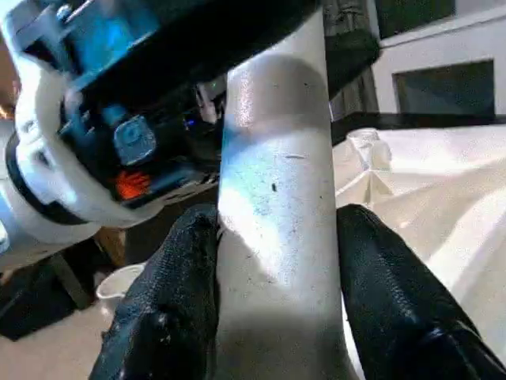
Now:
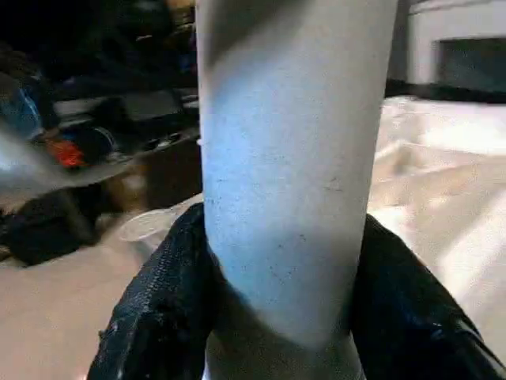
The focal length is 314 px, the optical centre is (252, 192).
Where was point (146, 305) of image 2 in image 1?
on the gripper
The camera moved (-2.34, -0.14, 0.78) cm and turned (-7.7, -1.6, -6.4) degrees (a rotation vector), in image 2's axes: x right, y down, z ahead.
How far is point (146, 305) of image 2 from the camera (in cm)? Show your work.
Match in image 1: it moves with the camera, so can't triangulate
Depth ≈ 6.1 cm
